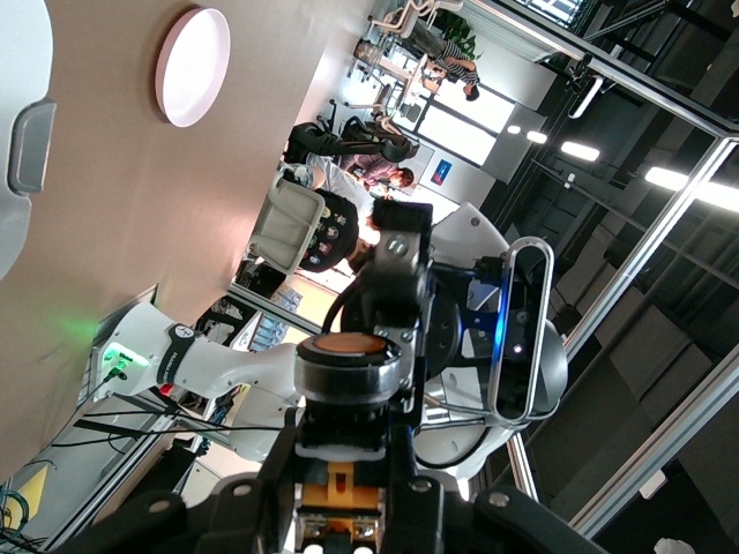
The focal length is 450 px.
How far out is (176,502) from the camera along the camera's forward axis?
11.1cm

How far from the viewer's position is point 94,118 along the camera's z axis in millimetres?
559

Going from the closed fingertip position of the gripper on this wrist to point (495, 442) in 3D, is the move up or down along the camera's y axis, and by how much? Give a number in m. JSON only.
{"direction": "down", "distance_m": 0.135}

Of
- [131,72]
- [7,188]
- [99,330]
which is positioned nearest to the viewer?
[7,188]

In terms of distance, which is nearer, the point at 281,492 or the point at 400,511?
the point at 400,511

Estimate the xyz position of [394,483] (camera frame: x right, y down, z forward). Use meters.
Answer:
(0.006, 0.055, 0.121)

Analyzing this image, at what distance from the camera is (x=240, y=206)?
1319mm

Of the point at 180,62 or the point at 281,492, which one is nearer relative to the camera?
the point at 281,492

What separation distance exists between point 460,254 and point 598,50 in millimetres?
1061

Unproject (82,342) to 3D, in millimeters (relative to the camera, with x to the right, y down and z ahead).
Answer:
(-520, 108, 795)

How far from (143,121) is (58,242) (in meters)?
0.212

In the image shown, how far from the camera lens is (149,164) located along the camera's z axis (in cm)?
73.2

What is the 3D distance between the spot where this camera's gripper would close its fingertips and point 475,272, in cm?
14.4

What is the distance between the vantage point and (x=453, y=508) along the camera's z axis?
114mm

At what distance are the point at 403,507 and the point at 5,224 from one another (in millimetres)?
331

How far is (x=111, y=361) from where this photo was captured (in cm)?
86.2

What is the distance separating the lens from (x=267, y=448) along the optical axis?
851 millimetres

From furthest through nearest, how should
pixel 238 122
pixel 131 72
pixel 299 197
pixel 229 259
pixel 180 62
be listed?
pixel 299 197, pixel 229 259, pixel 238 122, pixel 180 62, pixel 131 72

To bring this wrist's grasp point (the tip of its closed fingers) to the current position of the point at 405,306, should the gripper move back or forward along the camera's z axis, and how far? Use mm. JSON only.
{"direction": "forward", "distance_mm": 41}

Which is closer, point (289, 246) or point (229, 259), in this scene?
point (229, 259)

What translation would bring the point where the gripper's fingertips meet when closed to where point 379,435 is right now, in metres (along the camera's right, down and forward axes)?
(0.012, -0.014, -0.025)

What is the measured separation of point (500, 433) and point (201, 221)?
84.3 centimetres

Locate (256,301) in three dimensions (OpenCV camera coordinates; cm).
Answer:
(-42.7, 7.3, 164.6)

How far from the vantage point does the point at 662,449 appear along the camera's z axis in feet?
3.518

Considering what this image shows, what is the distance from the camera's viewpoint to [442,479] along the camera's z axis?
163 mm

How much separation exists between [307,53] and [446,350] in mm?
1214

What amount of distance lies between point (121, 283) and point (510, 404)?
2.615 feet
